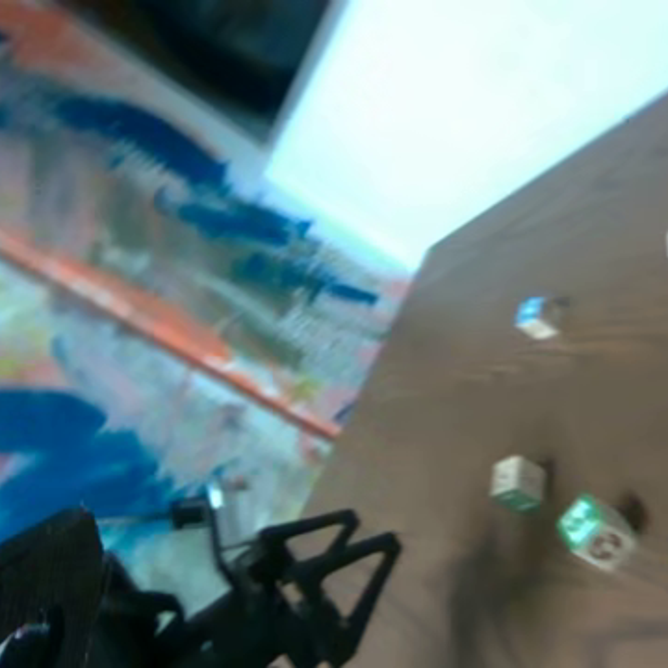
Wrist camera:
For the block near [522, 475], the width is four centimetres.
